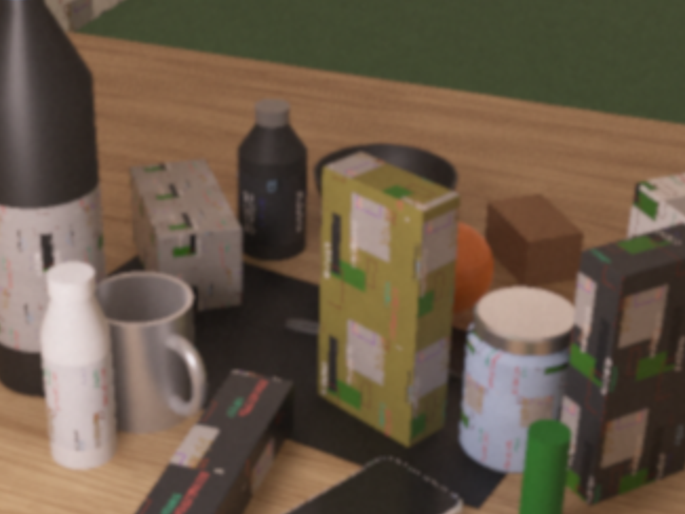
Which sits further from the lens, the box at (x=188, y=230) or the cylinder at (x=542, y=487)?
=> the box
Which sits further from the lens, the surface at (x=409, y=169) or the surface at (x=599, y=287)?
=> the surface at (x=409, y=169)
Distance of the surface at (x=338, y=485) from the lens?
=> 963 millimetres
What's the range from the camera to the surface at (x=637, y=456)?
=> 967 millimetres
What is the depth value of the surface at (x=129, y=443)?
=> 1014 millimetres
